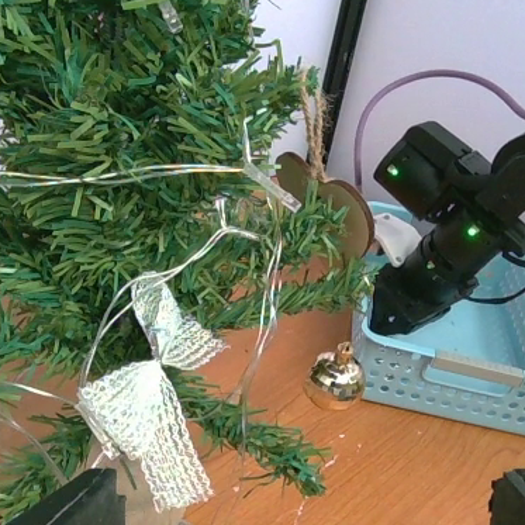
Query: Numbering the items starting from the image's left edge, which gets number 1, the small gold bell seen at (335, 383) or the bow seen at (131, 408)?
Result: the bow
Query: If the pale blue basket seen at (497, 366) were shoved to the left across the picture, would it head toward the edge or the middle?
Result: the middle
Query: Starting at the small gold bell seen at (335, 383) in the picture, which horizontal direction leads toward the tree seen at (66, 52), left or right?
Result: left
